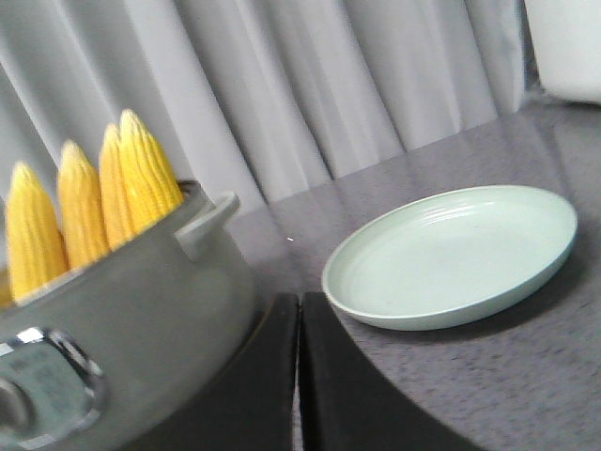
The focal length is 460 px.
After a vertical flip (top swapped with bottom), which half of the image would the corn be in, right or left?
Left
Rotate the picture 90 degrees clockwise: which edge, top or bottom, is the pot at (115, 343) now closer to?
Top
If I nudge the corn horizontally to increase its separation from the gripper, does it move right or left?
Left
